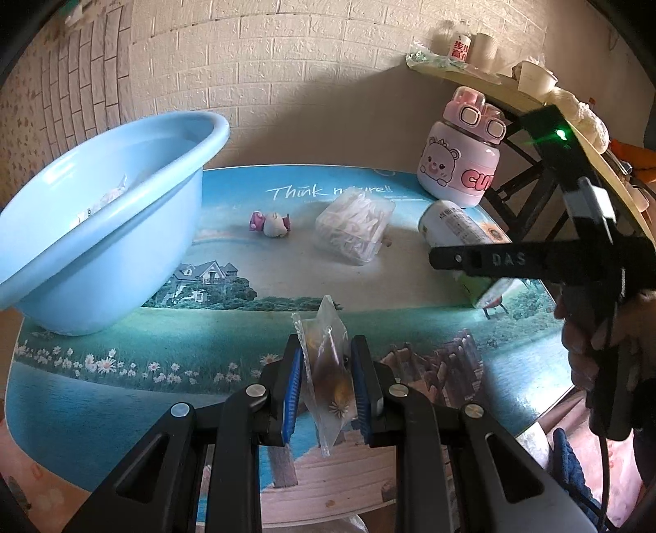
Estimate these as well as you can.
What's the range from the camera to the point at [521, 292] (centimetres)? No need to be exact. The camera is 21 centimetres from the point at [521, 292].
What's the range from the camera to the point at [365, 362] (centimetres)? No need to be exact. The camera is 10 centimetres from the point at [365, 362].
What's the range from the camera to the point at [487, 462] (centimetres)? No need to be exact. The camera is 4 centimetres from the point at [487, 462].
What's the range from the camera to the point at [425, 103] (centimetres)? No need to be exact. The camera is 61 centimetres from the point at [425, 103].
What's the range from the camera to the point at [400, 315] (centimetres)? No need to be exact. The camera is 17 centimetres from the point at [400, 315].
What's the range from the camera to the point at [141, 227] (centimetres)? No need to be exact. The camera is 10 centimetres from the point at [141, 227].
